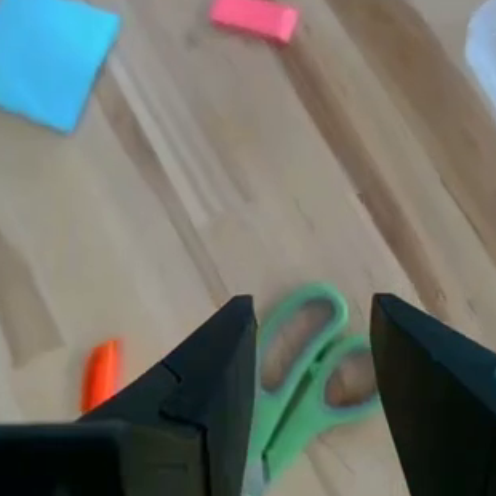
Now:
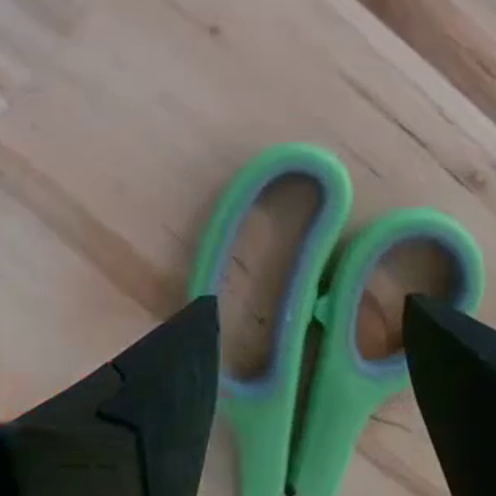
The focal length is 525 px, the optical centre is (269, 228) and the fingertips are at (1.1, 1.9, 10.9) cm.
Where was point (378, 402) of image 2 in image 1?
[324, 426]
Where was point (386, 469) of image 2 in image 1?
[315, 467]
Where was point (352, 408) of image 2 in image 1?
[310, 424]
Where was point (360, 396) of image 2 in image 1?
[316, 419]
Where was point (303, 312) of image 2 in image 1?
[304, 365]
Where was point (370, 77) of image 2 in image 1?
[373, 267]
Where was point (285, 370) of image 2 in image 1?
[285, 390]
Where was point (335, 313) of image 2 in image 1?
[318, 372]
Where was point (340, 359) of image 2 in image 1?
[313, 396]
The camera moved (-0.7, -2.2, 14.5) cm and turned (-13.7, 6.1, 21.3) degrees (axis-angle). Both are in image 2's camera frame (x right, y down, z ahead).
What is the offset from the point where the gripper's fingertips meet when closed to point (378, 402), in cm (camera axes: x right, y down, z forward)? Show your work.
In image 1: (324, 426)
Lens distortion: small
Without the rotation = (324, 426) rotated by (13.7, -6.1, -21.3) degrees = (309, 273)
Parallax in y = 273 - 402 = -129 px
Pixels from centre = 273 - 228 = 45 px
Depth = (focal length * move down - pixels from centre * move ahead) / parallax = (525 * (-2.2) - 45 * 14.5) / (-129) = (-1155 - 652.5) / (-129) = -1807.5 / (-129) = 14.0 cm
Right of the camera = (x - centre x) * depth / focal length = (378 - 269) * 14.0 / 525 = 2.9 cm
Down from the camera = (y - centre y) * depth / focal length = (402 - 228) * 14.0 / 525 = 4.6 cm
Offset = (right, down, depth) - fingertips = (2.9, 4.6, 14.0) - (1.1, 1.9, 10.9) = (1.8, 2.7, 3.1) cm
If I closed now, would that point be between the fingertips? no
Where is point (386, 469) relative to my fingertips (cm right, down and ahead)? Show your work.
In image 1: (315, 467)
Lens distortion: small
Without the rotation = (315, 467) rotated by (13.7, -6.1, -21.3) degrees = (314, 309)
Parallax in y = 309 - 469 = -160 px
Pixels from centre = 309 - 228 = 81 px
Depth = (focal length * move down - pixels from centre * move ahead) / parallax = (525 * (-2.2) - 81 * 14.5) / (-160) = (-1155 - 1174.5) / (-160) = -2329.5 / (-160) = 14.6 cm
Right of the camera = (x - centre x) * depth / focal length = (386 - 269) * 14.6 / 525 = 3.3 cm
Down from the camera = (y - centre y) * depth / focal length = (469 - 228) * 14.6 / 525 = 6.7 cm
Offset = (right, down, depth) - fingertips = (3.3, 6.7, 14.6) - (1.1, 1.9, 10.9) = (2.2, 4.8, 3.7) cm
If I closed now, would that point be between the fingertips? no
